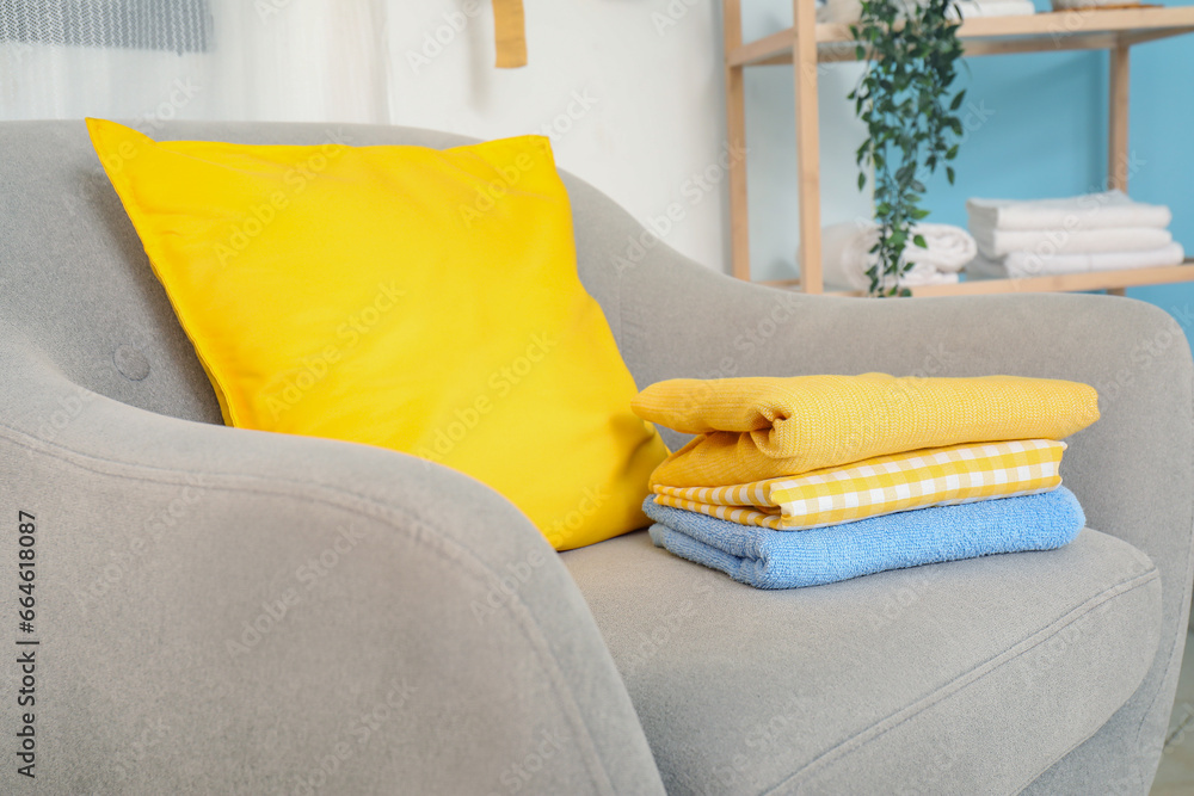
Question: How long is the light blue terry towel located at (868, 537) in reality? Reply in plain English.
Answer: Measured along its longest side, the light blue terry towel located at (868, 537) is about 33.1 centimetres.

Question: What's the depth of the yellow throw pillow in this frame? Reply in plain English.
Answer: The camera is separated from the yellow throw pillow by 121.6 centimetres.

Question: From the camera, how far is the light blue terry towel located at (868, 537)? Reply in plain English.
Answer: The light blue terry towel located at (868, 537) appears at a camera distance of 112.7 centimetres.

